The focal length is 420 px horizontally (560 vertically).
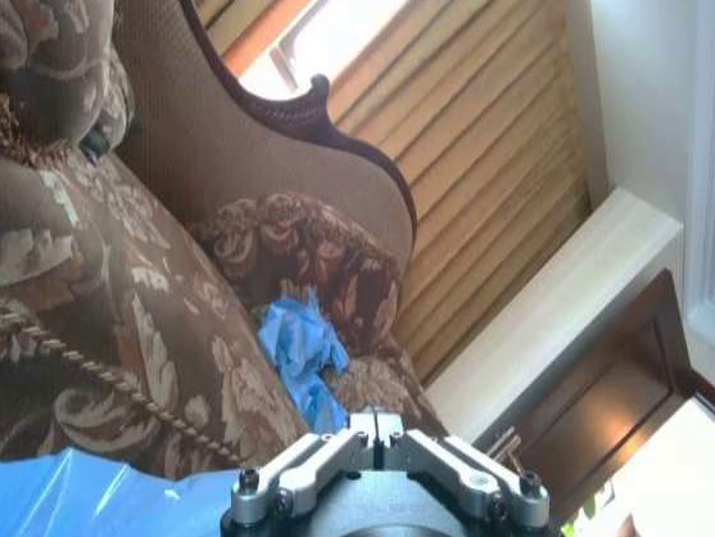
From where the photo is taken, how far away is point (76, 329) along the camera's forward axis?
0.534 m

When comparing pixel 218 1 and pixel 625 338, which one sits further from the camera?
pixel 625 338

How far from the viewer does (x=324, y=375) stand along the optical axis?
1.396 metres

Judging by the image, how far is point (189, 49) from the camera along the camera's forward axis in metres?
1.286

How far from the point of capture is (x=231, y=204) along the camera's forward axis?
1.310m

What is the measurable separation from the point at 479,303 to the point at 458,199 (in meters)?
0.790

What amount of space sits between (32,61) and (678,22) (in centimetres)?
240.0

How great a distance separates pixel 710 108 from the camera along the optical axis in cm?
201.3

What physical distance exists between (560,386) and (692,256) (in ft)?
3.311

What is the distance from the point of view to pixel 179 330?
27.49 inches

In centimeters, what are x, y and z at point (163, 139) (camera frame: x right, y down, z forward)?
(-57.4, -28.7, 123.5)

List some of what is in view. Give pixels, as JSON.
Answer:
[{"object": "bag", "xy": [67, 519]}]

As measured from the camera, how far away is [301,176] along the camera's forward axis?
158.3cm

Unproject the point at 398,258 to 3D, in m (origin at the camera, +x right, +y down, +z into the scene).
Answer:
(0.197, -0.034, 1.986)

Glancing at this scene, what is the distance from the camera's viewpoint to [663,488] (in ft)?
8.442

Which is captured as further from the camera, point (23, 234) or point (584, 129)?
point (584, 129)

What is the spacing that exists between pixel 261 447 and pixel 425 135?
2043 mm

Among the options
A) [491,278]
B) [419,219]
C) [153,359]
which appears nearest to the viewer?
[153,359]
